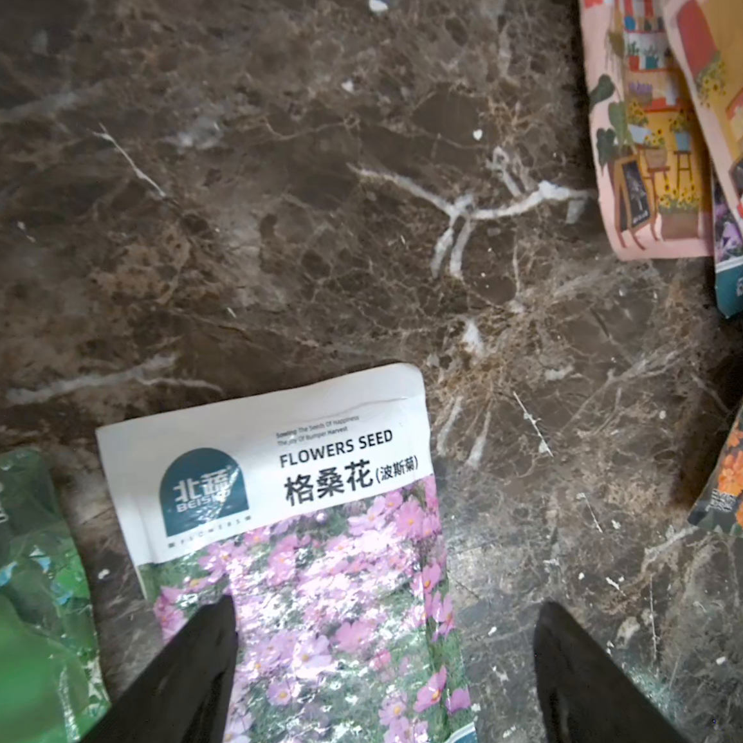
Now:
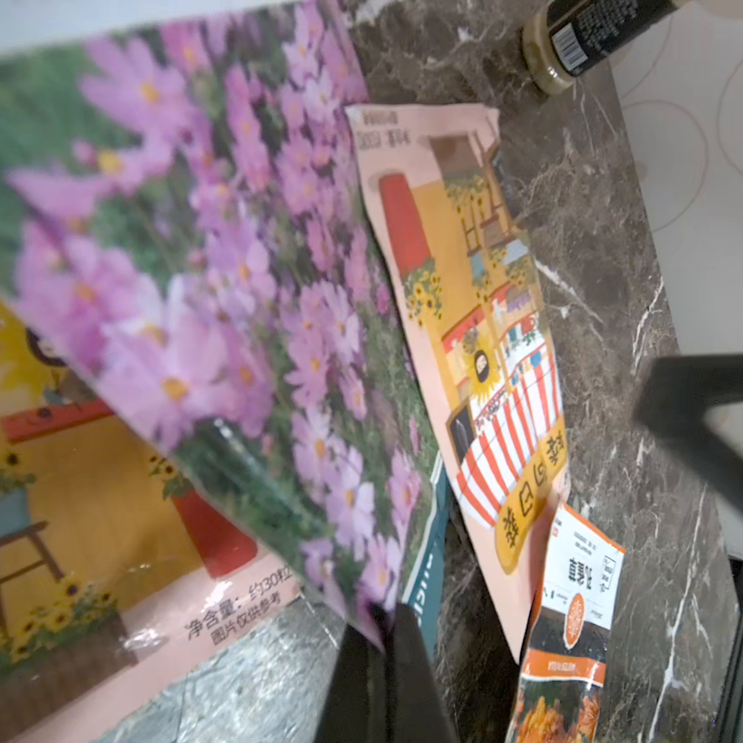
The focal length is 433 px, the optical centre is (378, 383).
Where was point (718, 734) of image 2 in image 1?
out of view
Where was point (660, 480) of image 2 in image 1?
out of view
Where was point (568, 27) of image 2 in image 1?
out of view
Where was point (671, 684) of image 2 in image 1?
out of view
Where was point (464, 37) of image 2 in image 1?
out of view
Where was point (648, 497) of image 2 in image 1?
out of view
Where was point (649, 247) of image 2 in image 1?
out of view
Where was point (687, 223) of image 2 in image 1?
out of view
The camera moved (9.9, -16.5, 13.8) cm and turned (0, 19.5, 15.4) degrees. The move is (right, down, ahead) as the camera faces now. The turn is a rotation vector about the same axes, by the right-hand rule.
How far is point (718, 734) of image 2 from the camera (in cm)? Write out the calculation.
In image 1: out of view, so can't triangulate
Depth: about 36.2 cm
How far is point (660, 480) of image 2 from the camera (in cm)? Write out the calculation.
In image 1: out of view, so can't triangulate
Depth: about 31.9 cm
